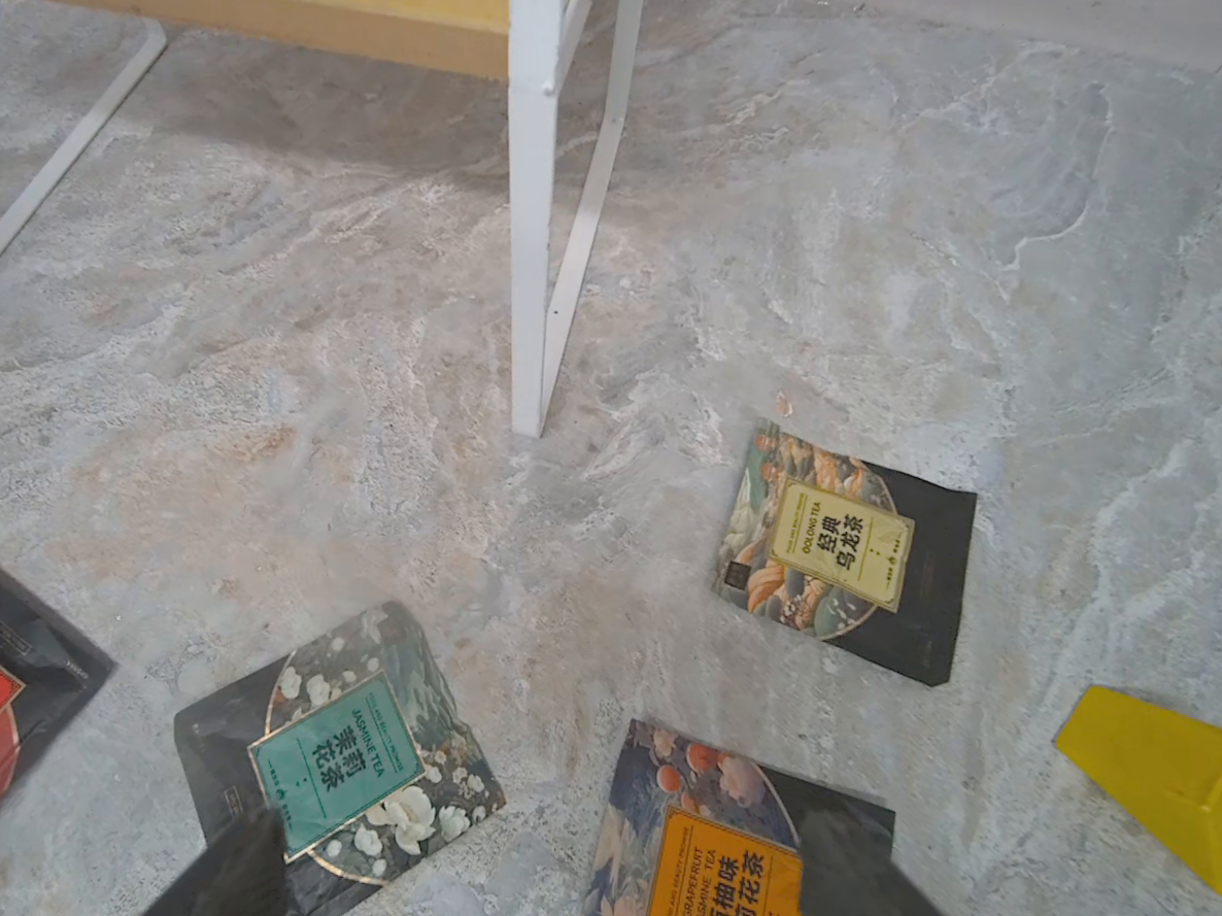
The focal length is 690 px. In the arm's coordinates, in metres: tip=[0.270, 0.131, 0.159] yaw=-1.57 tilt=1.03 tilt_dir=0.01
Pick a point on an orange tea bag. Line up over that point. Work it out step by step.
Orange tea bag: at (726, 882)
Where the gripper would land: (548, 887)
Error right in the picture: about 0.057 m
Error up in the picture: about 0.002 m
Picture right, in the arm's axes = (cos(yaw), sin(yaw)) = (cos(-1.57), sin(-1.57)) = (0.001, -1.000)
Picture up, in the arm's axes = (-sin(yaw), cos(yaw)) = (1.000, 0.001)
Move = error right * picture right + error up * picture up = 0.057 * (0.001, -1.000) + 0.002 * (1.000, 0.001) = (0.002, -0.057) m
Target = tip + move = (0.270, 0.131) + (0.002, -0.057) = (0.272, 0.074) m
Distance to move = sqrt(0.002^2 + (-0.057)^2) = 0.057 m
Already lined up (within 0.02 m)? 0.057 >= 0.02, so no
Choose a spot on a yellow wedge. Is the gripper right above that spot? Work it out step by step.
Yellow wedge: at (1164, 783)
Where the gripper would land: (548, 887)
Error right in the picture: about 0.195 m
Error up in the picture: about 0.028 m
Picture right, in the arm's axes = (cos(yaw), sin(yaw)) = (cos(-1.57), sin(-1.57)) = (0.001, -1.000)
Picture up, in the arm's axes = (-sin(yaw), cos(yaw)) = (1.000, 0.001)
Move = error right * picture right + error up * picture up = 0.195 * (0.001, -1.000) + 0.028 * (1.000, 0.001) = (0.028, -0.195) m
Target = tip + move = (0.270, 0.131) + (0.028, -0.195) = (0.298, -0.064) m
Distance to move = sqrt(0.028^2 + (-0.195)^2) = 0.197 m
Lined up (within 0.02 m)? 0.197 >= 0.02, so no
